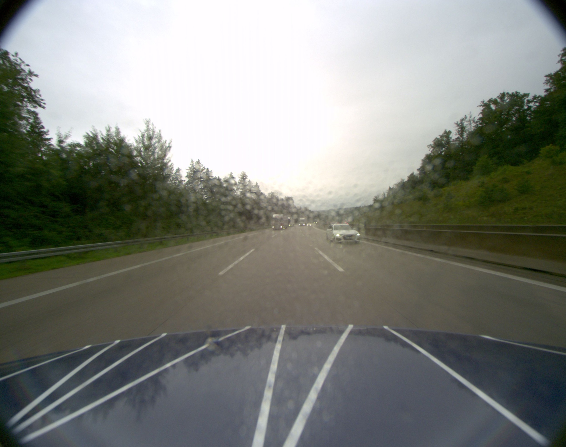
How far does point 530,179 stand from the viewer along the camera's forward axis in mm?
32419

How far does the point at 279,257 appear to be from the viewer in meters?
10.0

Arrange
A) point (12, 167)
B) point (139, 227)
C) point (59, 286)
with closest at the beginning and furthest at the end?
point (59, 286) → point (12, 167) → point (139, 227)

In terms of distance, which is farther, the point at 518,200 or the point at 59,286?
the point at 518,200

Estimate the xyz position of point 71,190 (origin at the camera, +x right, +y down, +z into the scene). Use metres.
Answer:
(-17.19, -2.83, 16.08)

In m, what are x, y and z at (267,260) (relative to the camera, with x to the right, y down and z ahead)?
(-0.74, 1.57, 8.90)

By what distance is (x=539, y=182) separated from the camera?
30155mm

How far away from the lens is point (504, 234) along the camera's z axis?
879cm

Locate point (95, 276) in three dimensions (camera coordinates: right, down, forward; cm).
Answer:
(-669, 179, 705)

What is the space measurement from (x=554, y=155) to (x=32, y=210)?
59.5 m

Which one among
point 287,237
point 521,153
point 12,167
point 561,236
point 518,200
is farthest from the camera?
point 521,153

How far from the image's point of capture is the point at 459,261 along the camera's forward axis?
25.5 ft

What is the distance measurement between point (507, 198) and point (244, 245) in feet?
138

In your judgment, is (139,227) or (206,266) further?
(139,227)

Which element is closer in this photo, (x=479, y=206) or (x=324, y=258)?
(x=324, y=258)

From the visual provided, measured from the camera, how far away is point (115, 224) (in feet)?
53.5

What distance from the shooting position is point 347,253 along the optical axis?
34.9 ft

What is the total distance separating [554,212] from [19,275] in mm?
44120

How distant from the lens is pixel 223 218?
40857mm

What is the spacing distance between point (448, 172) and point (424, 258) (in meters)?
95.0

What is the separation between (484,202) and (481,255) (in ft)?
127

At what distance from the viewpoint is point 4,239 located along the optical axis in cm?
1004

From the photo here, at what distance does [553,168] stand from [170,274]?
53.3 metres
